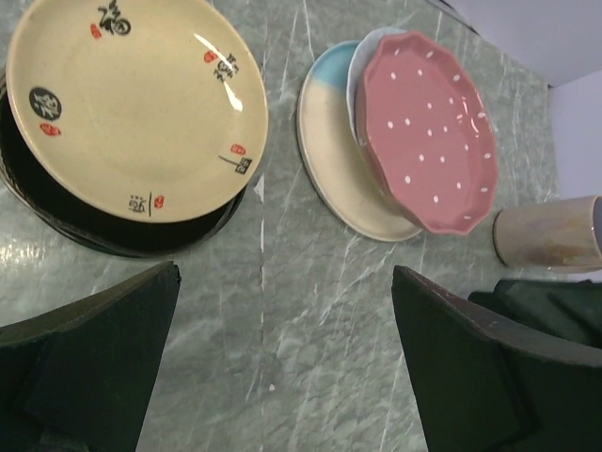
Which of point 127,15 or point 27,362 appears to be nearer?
point 27,362

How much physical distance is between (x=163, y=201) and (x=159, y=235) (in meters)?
0.024

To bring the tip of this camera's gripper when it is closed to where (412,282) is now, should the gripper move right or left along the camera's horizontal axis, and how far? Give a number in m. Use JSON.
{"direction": "right", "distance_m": 0.043}

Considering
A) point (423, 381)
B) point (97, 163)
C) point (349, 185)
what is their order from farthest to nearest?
point (349, 185) > point (97, 163) > point (423, 381)

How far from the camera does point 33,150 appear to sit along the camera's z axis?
192 millimetres

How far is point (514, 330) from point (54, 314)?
0.360 feet

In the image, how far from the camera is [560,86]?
2.289 feet

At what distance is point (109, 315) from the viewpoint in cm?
9.6

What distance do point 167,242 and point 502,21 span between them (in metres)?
0.593

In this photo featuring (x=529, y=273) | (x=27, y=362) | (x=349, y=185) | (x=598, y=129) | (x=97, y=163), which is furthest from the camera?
(x=598, y=129)

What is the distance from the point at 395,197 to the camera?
1.001ft

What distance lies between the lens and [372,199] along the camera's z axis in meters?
0.372

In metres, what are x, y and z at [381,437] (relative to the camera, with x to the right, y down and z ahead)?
(0.079, 0.201, 0.351)

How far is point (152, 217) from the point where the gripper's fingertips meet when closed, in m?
0.118

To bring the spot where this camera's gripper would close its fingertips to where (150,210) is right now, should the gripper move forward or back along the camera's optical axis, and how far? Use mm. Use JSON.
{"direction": "forward", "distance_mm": 80}

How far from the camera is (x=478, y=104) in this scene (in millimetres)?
394

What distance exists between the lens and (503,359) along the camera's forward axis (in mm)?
67

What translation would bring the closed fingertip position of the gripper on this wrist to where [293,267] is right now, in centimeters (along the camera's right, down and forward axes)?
(0.0, 1.6, 16.8)

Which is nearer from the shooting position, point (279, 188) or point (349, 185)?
point (279, 188)

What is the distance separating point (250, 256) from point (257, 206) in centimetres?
4.2

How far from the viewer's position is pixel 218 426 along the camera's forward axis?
0.873 feet

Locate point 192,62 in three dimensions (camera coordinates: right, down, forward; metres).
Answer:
(-0.074, -0.114, 0.253)

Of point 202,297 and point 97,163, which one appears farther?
point 202,297

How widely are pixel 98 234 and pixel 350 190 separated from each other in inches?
8.78

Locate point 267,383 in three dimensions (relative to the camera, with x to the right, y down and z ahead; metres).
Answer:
(-0.026, 0.123, 0.291)

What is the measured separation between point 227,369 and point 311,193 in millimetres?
165

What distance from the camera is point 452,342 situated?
0.090 m
